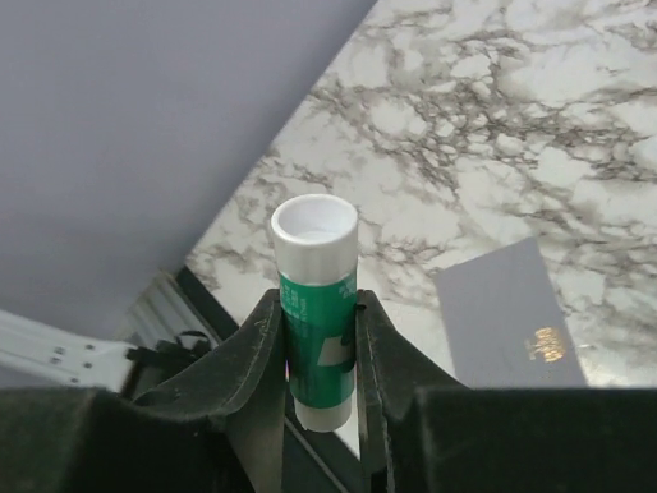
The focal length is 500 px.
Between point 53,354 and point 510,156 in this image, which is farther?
point 510,156

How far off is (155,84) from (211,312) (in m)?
0.335

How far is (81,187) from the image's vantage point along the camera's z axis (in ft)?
2.343

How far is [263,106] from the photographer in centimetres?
83.1

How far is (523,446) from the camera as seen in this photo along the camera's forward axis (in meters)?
0.032

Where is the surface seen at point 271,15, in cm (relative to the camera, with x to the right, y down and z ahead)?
(-8.9, -36.0, 77.6)

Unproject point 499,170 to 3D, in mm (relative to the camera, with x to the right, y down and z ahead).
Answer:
(190, -85, 550)

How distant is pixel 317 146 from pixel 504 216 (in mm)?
330

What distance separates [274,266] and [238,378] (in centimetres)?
61.1

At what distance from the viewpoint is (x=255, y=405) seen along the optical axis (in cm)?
8.9

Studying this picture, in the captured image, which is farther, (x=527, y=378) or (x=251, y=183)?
(x=251, y=183)

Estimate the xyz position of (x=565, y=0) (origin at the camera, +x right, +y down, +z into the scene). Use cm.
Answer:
(29.3, -30.4, 59.9)

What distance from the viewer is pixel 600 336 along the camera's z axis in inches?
16.51

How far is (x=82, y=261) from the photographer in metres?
0.758

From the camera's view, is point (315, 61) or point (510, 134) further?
point (315, 61)

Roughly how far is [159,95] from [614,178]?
0.598 meters

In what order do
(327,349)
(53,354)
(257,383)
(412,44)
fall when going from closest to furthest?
(257,383)
(327,349)
(53,354)
(412,44)

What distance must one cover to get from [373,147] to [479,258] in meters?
0.240

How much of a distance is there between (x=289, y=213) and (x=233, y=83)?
728mm

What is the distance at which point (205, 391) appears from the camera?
80 millimetres

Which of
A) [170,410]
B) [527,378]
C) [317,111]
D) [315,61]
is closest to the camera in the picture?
[170,410]

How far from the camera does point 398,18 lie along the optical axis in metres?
0.777

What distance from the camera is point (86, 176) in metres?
0.713
